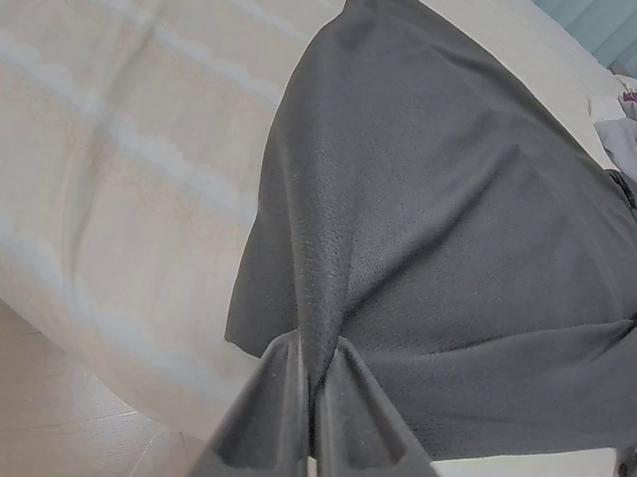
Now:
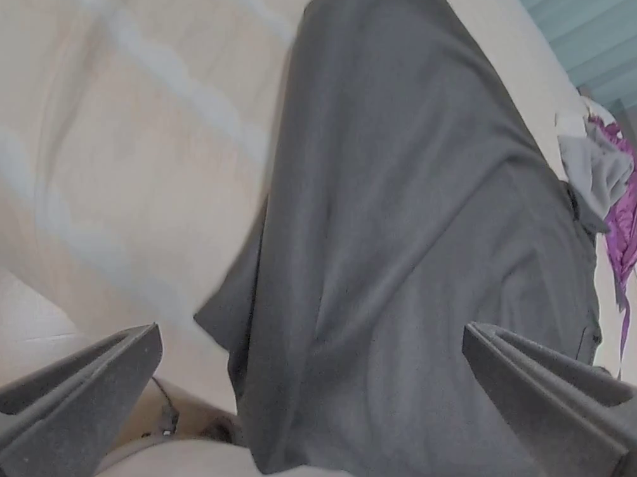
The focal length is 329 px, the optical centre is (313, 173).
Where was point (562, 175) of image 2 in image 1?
[608, 164]
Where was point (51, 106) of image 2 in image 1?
[68, 209]
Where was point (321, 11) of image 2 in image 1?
[307, 63]
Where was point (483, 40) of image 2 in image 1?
[491, 48]
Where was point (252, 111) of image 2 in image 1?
[250, 180]
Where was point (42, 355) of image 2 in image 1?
[114, 429]
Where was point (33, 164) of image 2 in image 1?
[59, 261]
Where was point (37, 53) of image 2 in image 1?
[51, 165]
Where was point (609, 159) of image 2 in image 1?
out of view
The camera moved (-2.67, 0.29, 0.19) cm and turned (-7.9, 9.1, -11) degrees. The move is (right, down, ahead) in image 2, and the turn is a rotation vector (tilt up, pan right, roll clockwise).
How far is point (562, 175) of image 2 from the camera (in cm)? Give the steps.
Match in image 1: (608, 164)
Lens distortion: too large to triangulate
Depth by eye: about 47.7 cm
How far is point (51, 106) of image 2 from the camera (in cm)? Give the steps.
Match in image 1: (68, 209)
Lens distortion: too large to triangulate
Depth by eye: about 10.4 cm
